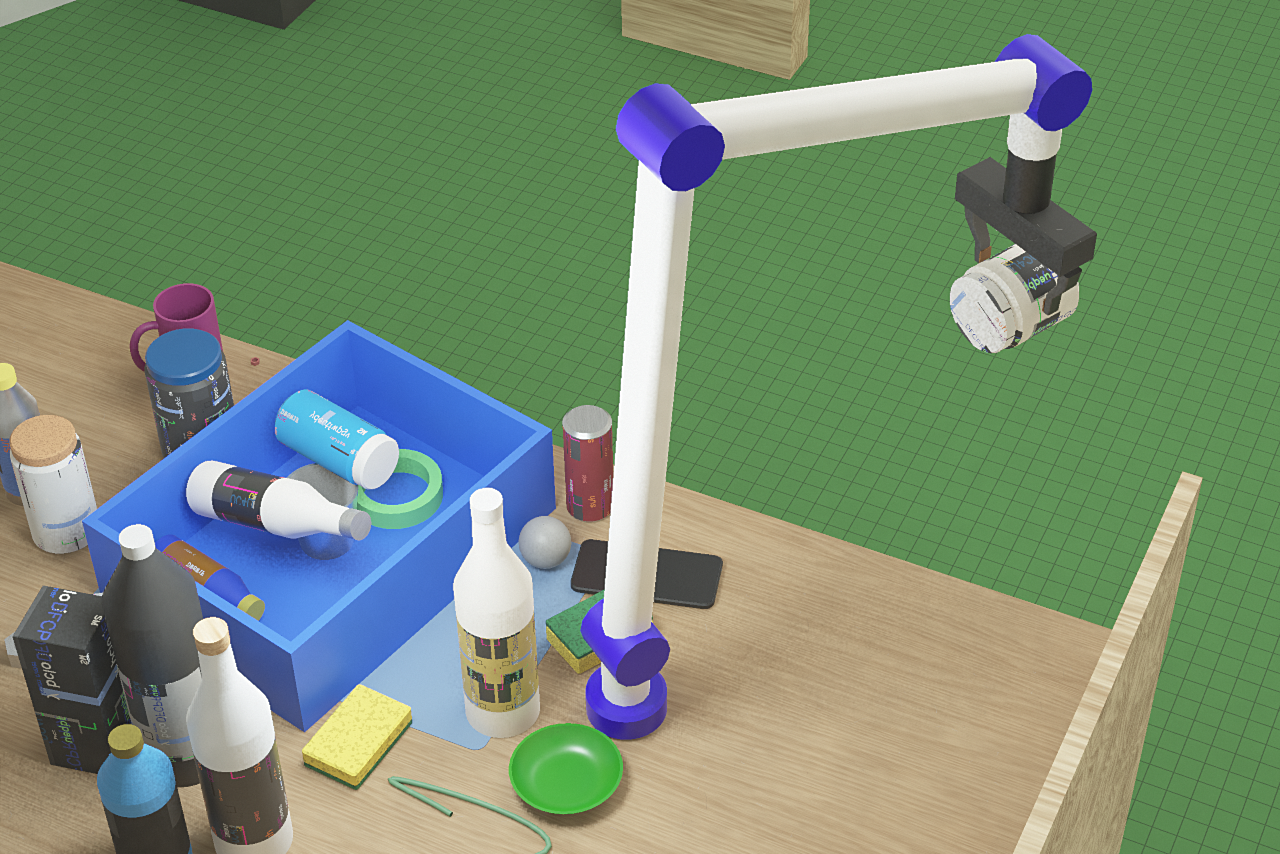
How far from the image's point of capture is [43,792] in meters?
2.247

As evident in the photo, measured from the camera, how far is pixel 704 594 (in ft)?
7.936

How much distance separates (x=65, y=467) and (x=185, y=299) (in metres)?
0.329

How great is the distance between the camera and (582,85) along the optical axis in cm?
444.3

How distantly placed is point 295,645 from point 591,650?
309 mm

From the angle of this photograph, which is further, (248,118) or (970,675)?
(248,118)

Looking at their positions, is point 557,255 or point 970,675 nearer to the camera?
point 970,675

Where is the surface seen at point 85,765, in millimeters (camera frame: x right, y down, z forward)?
(-550, 336, 2257)

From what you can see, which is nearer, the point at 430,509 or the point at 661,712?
the point at 661,712

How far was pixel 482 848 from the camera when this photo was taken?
2192mm

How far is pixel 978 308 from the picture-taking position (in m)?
2.215

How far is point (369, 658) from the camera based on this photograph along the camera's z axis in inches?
92.09

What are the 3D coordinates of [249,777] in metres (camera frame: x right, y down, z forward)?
(-0.358, 0.321, 2.086)

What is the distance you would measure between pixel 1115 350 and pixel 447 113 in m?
1.372

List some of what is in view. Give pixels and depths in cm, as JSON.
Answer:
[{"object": "jar", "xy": [336, 439], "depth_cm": 240.6}]

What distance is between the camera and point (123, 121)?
4371 mm

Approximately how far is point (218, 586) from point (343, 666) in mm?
176

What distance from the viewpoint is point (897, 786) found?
2.242 m
